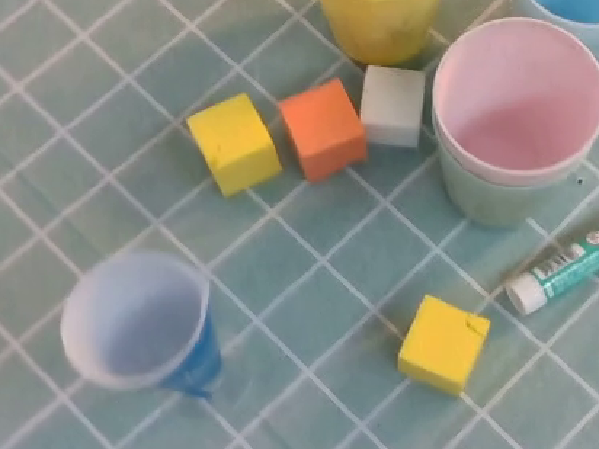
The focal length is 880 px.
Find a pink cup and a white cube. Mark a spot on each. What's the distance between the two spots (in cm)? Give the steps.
Pink cup: pixel (521, 87), depth: about 43.9 cm
White cube: pixel (394, 92), depth: about 47.6 cm
Difference in the image plane: about 6.4 cm
Depth difference = 47.6 - 43.9 = 3.7 cm
Total distance = sqrt(difference in the image plane^2 + depth difference^2) = sqrt(6.4^2 + 3.7^2) = 7.4 cm
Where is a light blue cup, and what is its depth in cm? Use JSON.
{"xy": [135, 323], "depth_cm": 38.2}
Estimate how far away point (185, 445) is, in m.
0.445
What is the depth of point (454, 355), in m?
0.426
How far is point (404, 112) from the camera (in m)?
0.473
